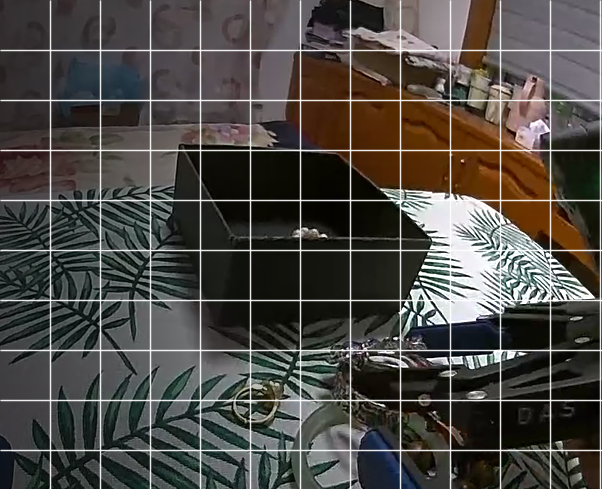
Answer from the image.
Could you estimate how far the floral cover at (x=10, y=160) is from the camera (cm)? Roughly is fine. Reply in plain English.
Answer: Roughly 100 cm from the viewpoint.
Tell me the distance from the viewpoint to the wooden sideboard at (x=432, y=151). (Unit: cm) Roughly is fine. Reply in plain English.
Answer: It's roughly 165 cm from the lens.
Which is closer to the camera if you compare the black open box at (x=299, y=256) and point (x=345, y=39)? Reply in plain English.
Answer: It's the black open box at (x=299, y=256).
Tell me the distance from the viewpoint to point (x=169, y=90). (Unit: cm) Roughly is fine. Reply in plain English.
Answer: The depth is 203 cm.
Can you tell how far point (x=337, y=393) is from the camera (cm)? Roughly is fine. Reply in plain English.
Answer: Its depth is about 21 cm.
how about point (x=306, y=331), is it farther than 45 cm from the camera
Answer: Nope.
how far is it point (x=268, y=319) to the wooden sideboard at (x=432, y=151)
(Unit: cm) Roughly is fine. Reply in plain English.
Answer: roughly 154 cm
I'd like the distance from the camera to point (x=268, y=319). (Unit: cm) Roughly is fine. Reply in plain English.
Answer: About 25 cm from the camera.
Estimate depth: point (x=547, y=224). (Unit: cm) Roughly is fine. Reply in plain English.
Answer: It's 128 cm away.
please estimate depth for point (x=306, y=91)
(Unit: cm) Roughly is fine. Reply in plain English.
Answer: Close to 226 cm.
